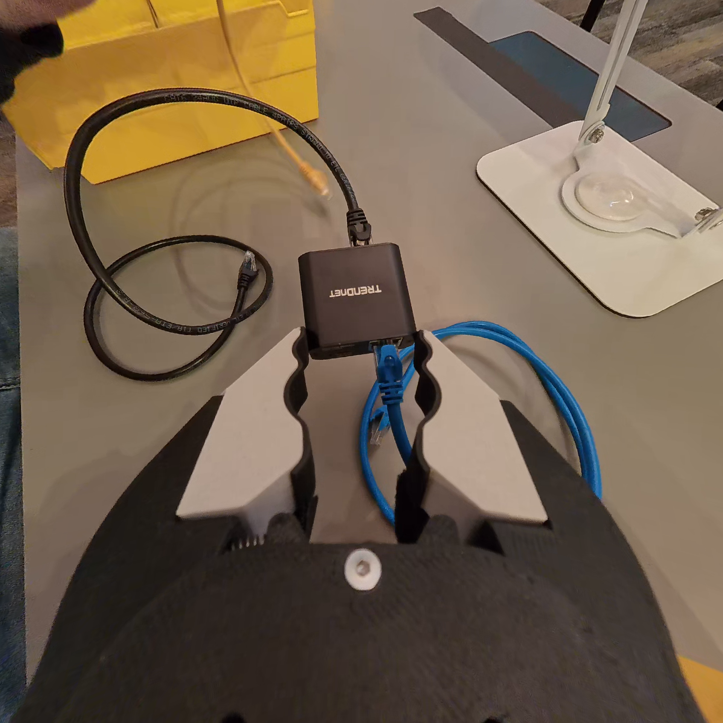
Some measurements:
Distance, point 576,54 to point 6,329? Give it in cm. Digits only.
73.9
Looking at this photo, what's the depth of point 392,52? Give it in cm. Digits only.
42.5
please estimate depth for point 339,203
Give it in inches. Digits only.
12.2
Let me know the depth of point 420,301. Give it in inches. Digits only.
10.2
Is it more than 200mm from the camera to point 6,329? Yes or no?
yes
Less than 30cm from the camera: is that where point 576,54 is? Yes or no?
no
